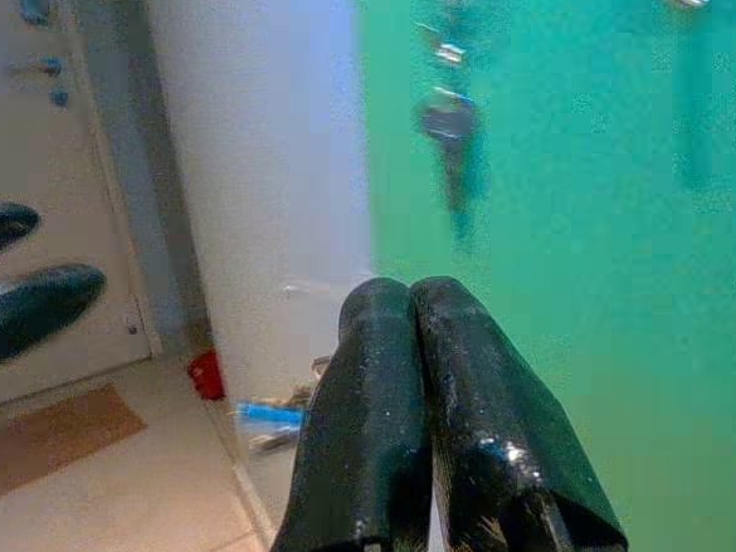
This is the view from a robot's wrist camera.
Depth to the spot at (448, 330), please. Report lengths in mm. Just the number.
74
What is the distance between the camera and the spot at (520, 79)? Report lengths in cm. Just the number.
18
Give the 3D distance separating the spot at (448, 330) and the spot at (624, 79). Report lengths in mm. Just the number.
119
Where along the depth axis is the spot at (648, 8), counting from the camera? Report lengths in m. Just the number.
0.14
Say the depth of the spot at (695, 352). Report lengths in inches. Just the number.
6
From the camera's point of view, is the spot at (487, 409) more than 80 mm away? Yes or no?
No.
